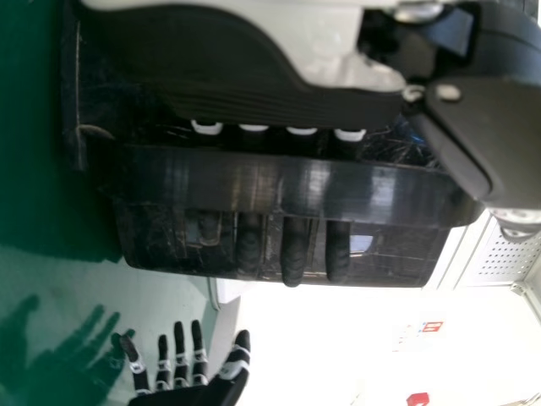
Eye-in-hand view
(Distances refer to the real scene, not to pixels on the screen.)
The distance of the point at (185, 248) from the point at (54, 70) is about 0.151 m.
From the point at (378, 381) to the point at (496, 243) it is 0.608 m.
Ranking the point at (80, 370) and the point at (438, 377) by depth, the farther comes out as the point at (438, 377).
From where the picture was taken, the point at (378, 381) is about 0.928 m away.
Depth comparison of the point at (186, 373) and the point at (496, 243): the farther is the point at (496, 243).
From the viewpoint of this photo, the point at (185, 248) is 0.238 m away.
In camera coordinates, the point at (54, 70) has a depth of 0.144 m.
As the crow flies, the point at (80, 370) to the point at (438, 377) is 1.096 m.
